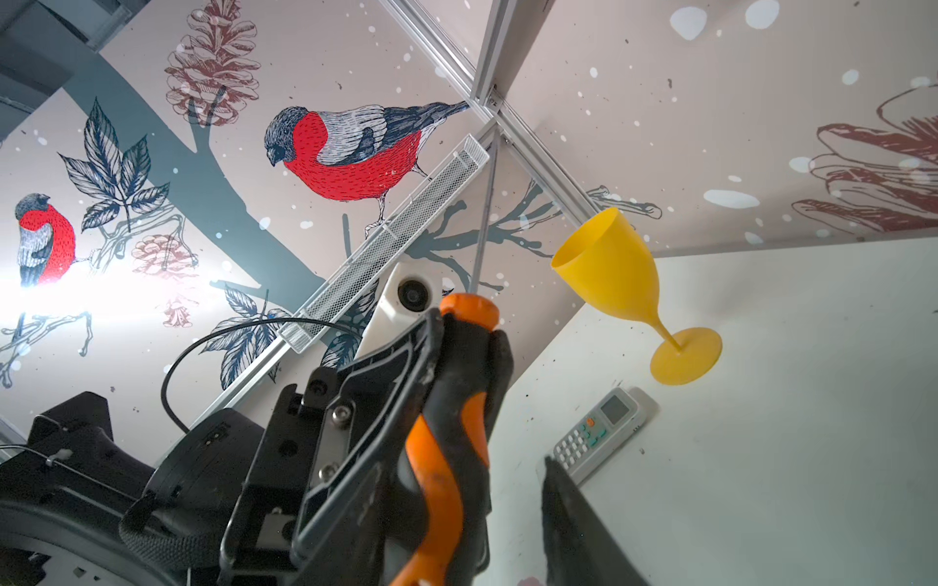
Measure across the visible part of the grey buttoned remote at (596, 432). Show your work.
Real size ≈ 4.7 cm
Edge pixels: (583, 418), (614, 451)
Size in the image = √((614 − 583)² + (451 − 418)²) = 45 px
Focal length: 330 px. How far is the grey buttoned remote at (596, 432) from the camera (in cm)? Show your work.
Distance = focal length × real size / size in the image = 330 × 4.7 / 45 = 34.5 cm
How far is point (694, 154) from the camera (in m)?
0.412
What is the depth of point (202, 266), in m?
0.622
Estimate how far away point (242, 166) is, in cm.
62.4
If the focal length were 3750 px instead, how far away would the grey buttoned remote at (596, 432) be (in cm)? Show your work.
Distance = focal length × real size / size in the image = 3750 × 4.7 / 45 = 391.7 cm
